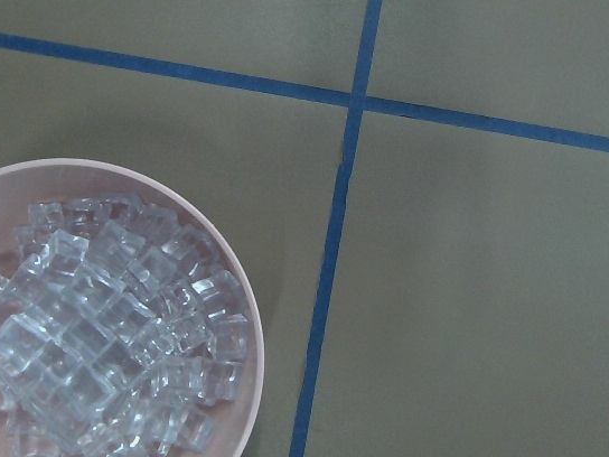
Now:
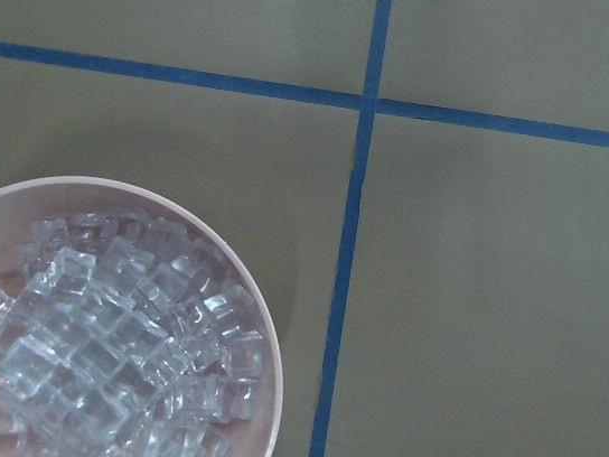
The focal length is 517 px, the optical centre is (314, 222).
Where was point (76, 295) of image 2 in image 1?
[68, 276]
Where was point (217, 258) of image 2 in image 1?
[206, 243]
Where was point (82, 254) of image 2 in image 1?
[76, 238]
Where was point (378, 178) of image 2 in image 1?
[365, 173]
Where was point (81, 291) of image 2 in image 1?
[73, 273]
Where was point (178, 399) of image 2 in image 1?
[164, 379]
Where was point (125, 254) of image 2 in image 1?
[117, 237]
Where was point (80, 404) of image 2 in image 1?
[68, 382]
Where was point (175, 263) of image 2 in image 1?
[165, 247]
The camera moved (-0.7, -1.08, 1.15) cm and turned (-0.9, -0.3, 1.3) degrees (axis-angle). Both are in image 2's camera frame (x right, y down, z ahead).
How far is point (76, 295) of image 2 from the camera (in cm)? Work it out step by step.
Same point in image 1: (68, 276)
Lens distortion: small
Without the rotation = (68, 276) rotated by (0.9, 0.3, -1.3) degrees = (73, 273)
Shift in y = 273 - 295 = -22 px
Pixels from centre = 273 - 222 = 51 px
Depth = (focal length × move down - pixels from centre × move ahead) / shift = (517 × (-1.08) - 51 × 1.15) / (-22) = (-558.36 - 58.65) / (-22) = -617.01 / (-22) = 28.0 cm
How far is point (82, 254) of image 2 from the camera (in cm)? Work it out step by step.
Same point in image 1: (76, 238)
Lens distortion: small
Without the rotation = (76, 238) rotated by (0.9, 0.3, -1.3) degrees = (80, 235)
Shift in y = 235 - 254 = -19 px
Pixels from centre = 235 - 222 = 13 px
Depth = (focal length × move down - pixels from centre × move ahead) / shift = (517 × (-1.08) - 13 × 1.15) / (-19) = (-558.36 - 14.95) / (-19) = -573.31 / (-19) = 30.2 cm
